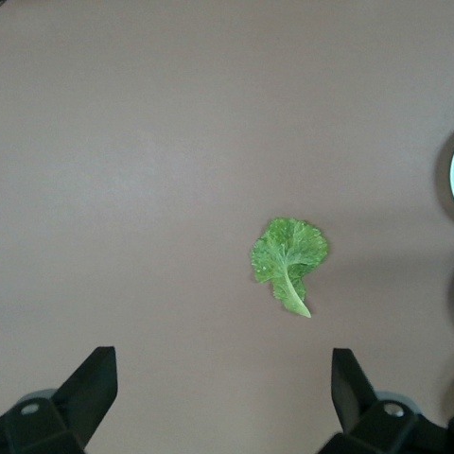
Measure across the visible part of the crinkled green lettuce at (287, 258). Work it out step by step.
Physical size: about 14.1 cm
Endpoints: (276, 298), (298, 219)
Apparent size = sqrt((298 - 276)^2 + (298 - 219)^2) = 82 px
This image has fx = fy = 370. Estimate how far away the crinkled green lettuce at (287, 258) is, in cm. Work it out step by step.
Depth = focal length * physical size / apparent size = 370 * 14.1 / 82 = 63.6 cm
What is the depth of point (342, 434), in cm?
8.7
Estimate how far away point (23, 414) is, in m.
0.10
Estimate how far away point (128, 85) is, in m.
0.61
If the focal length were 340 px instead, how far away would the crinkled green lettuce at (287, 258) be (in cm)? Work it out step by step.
Depth = focal length * physical size / apparent size = 340 * 14.1 / 82 = 58.5 cm
